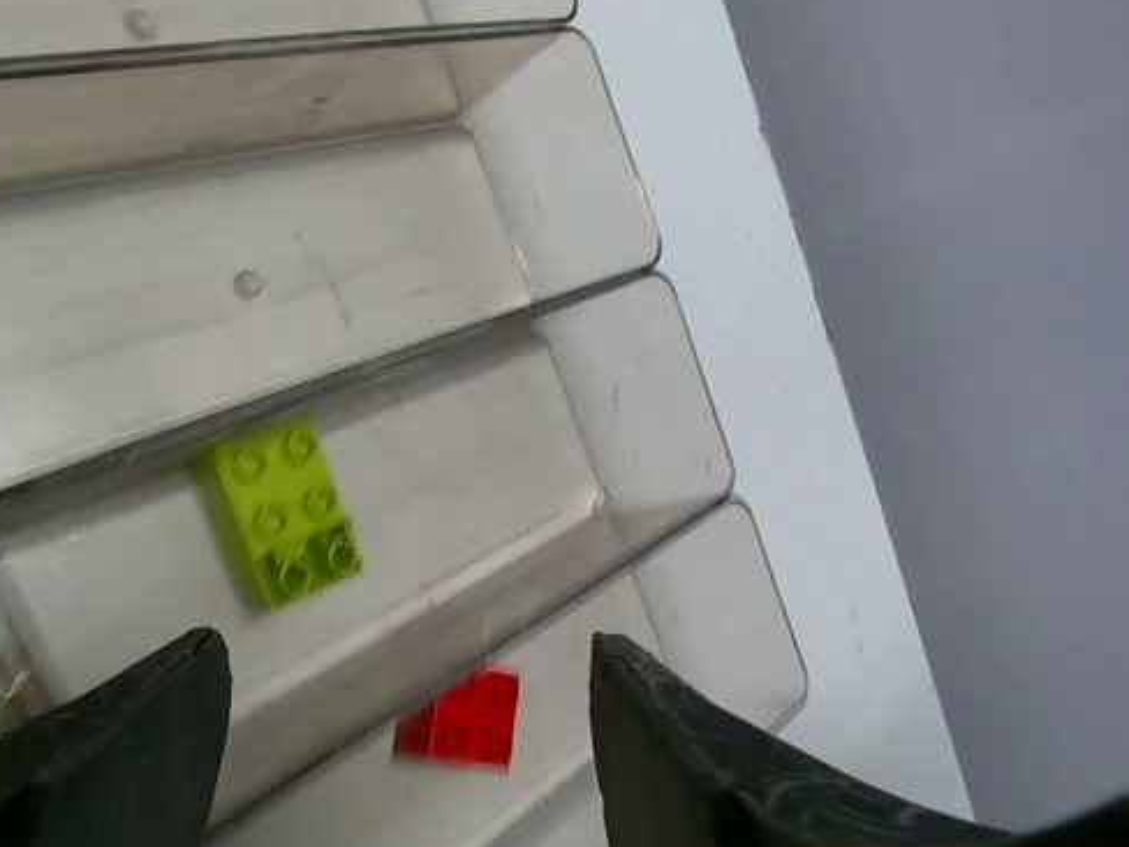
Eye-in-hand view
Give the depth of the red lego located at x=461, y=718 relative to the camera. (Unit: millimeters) 271 mm
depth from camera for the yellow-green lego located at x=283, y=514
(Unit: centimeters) 24.4 cm
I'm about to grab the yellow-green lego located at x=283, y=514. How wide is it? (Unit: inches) 1.4 in
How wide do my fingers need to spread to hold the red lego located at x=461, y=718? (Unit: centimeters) 3.0 cm
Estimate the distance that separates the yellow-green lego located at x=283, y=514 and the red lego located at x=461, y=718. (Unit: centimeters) 8.2 cm
